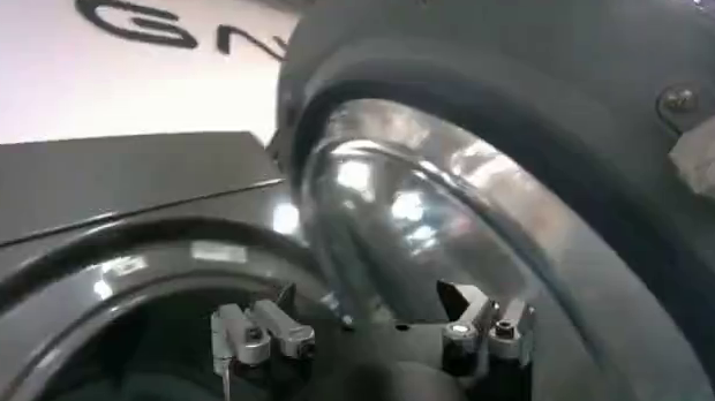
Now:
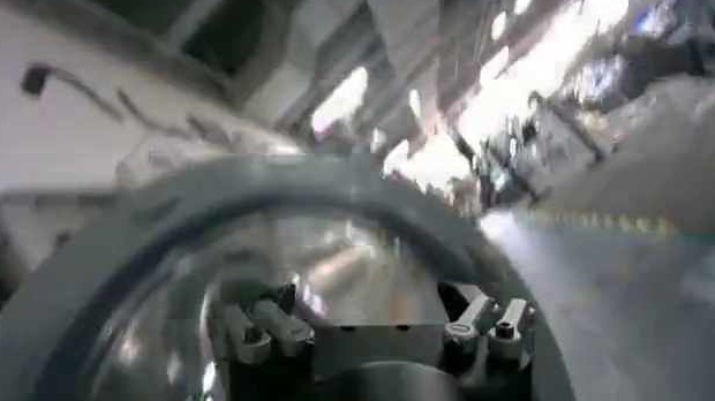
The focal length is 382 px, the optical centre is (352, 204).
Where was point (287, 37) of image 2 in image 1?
out of view
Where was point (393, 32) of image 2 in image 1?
out of view
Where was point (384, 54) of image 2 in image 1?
out of view
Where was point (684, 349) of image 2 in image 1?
out of view
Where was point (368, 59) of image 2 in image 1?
out of view
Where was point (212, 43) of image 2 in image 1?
out of view
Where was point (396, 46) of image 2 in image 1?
out of view
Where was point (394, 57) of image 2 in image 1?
out of view
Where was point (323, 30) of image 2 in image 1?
out of view
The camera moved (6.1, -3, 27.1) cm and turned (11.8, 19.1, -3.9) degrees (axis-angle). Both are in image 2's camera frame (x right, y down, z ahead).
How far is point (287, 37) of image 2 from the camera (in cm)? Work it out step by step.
Match in image 1: out of view, so can't triangulate
Estimated depth ≈ 440.9 cm
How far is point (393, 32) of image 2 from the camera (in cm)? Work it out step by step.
Match in image 1: out of view, so can't triangulate
Estimated depth ≈ 527.0 cm
